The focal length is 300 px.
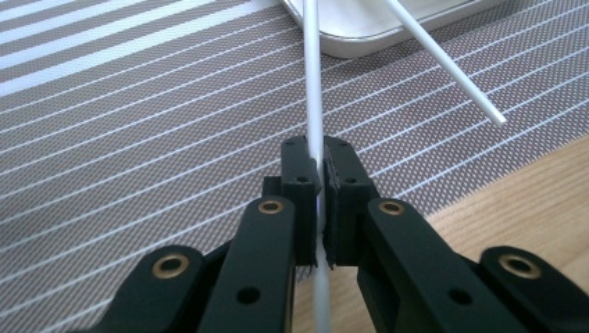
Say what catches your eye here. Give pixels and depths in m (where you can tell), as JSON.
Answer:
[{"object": "striped mat", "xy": [139, 125], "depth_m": 0.147}, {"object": "thin white stick", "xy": [311, 83]}]

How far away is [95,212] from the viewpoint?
0.13 m

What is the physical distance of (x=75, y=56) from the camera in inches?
6.75

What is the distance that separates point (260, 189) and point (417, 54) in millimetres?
111

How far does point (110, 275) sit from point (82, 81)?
0.358 ft

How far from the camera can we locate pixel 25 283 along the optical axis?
116mm

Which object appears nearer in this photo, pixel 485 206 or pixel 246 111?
pixel 485 206

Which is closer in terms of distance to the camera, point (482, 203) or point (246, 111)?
point (482, 203)

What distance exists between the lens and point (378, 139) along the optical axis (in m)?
0.14

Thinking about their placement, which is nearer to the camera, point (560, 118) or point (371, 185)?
point (371, 185)

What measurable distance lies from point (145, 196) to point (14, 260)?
54 millimetres

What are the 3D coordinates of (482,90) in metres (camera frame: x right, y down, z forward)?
(0.094, -0.038, 0.149)

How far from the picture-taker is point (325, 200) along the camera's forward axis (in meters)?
0.09

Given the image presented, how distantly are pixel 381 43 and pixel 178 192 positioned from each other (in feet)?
0.39

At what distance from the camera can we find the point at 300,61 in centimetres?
16.2

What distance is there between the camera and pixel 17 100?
15.8cm

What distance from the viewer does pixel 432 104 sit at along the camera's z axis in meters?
0.15

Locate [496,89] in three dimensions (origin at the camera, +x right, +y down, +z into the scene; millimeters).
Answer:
(101, -39, 149)
